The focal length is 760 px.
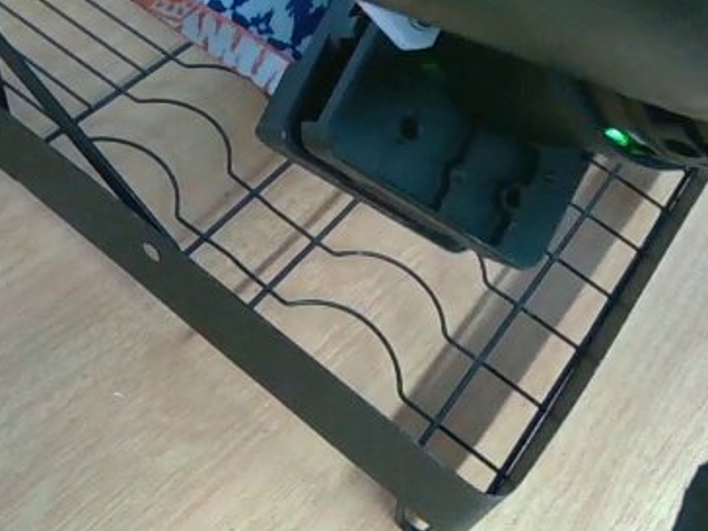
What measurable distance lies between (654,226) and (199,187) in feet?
0.753

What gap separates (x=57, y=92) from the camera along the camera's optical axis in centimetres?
38.6

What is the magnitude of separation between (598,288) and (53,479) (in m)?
0.261

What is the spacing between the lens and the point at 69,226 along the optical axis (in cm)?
34.9

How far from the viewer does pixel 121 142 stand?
0.375 m

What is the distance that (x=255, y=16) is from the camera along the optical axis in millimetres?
183

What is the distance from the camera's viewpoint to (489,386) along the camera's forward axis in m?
0.345

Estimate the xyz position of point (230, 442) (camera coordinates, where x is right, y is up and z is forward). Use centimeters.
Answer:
(-5.1, -7.2, 31.3)

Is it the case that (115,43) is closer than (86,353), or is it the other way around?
(86,353)

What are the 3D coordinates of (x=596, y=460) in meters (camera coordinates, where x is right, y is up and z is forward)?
(0.106, -0.085, 0.340)

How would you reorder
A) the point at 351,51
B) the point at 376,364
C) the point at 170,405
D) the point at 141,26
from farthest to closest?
the point at 141,26 > the point at 376,364 > the point at 170,405 > the point at 351,51

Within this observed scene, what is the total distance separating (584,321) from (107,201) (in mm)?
229

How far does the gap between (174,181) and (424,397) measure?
15.7 centimetres

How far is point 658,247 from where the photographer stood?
35.4cm

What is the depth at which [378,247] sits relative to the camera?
373 millimetres

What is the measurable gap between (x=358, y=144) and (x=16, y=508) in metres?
0.218

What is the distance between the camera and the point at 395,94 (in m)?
0.152

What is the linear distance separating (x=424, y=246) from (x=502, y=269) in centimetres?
4.0

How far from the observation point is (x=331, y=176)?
0.552 ft

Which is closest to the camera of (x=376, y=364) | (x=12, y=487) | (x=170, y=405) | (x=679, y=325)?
(x=12, y=487)

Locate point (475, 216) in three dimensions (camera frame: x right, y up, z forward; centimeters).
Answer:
(2.7, 1.1, 16.9)

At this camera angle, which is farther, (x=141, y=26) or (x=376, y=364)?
(x=141, y=26)

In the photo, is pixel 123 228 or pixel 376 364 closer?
pixel 123 228
